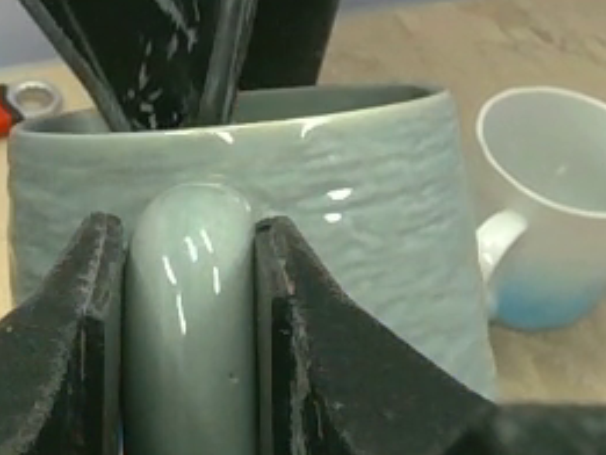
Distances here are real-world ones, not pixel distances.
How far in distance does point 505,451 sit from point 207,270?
0.09 meters

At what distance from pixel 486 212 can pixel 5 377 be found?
39.3cm

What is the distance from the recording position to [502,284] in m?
0.48

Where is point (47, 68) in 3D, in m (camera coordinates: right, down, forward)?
(-0.155, -0.096, 0.594)

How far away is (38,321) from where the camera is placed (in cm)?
10.0

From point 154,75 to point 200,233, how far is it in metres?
0.06

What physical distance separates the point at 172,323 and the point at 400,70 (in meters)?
0.53

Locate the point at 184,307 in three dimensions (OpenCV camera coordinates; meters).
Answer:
(-0.015, 0.010, 0.129)

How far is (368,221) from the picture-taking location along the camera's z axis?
172 mm

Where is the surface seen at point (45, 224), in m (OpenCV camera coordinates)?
(-0.045, -0.001, 0.171)

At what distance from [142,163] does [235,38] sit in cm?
3.4

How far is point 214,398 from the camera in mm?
128

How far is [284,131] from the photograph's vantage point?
16.5 cm

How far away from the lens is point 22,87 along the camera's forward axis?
55.0cm

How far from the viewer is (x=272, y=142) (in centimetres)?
16.5

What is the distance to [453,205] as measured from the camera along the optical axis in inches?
7.33

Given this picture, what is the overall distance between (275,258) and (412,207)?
58 millimetres

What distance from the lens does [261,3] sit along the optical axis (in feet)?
0.83
